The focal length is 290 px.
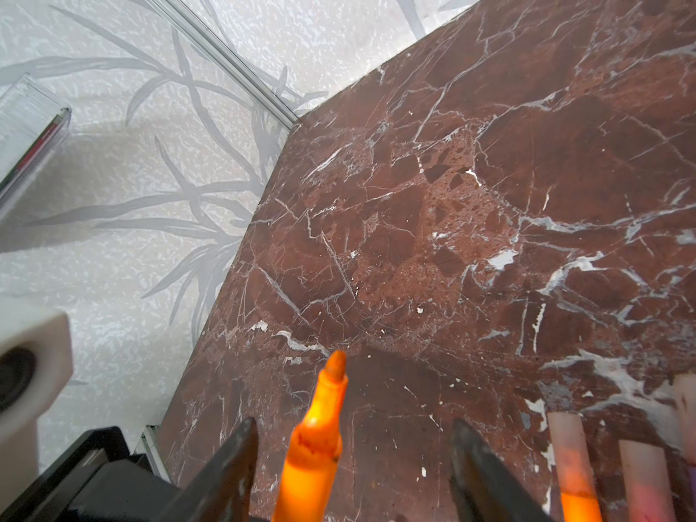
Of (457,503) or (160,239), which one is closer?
(457,503)

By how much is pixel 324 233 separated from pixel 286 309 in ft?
0.376

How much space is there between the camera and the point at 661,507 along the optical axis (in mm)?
127

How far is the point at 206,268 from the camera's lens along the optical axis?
0.658 m

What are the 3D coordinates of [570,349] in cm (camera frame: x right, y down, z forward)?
(13.7, 5.1, 18.0)

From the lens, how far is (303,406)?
1.023 feet

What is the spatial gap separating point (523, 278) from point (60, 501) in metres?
0.266

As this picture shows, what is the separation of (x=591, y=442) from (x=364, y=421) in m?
0.158

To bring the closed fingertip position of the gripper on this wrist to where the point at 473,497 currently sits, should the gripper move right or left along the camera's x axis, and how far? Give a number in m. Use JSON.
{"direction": "right", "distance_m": 0.033}

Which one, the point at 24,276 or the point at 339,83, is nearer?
the point at 24,276

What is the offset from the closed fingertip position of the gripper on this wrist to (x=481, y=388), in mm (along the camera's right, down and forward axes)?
(94, 32, 110)

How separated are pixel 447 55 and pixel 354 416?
43.5 centimetres

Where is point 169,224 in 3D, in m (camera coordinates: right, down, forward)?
(-0.369, -0.070, 0.611)

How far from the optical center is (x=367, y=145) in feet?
1.468

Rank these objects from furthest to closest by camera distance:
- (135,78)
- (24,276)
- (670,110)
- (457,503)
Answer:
(135,78), (24,276), (670,110), (457,503)

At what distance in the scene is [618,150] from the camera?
20.8cm

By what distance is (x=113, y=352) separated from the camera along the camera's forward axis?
0.548 m

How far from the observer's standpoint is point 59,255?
1.639 ft

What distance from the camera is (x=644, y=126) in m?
0.203

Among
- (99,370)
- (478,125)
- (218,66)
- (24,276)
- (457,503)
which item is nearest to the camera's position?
(457,503)

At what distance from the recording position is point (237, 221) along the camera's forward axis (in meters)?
0.705

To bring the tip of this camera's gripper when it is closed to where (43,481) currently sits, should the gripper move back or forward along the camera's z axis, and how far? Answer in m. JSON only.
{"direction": "forward", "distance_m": 0.017}

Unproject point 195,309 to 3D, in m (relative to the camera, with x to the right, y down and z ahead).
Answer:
(-0.332, 0.099, 0.642)

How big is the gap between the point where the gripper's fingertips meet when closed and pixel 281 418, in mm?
270

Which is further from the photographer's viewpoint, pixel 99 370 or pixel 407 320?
pixel 99 370

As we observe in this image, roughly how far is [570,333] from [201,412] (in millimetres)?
490

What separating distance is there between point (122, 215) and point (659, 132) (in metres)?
0.730
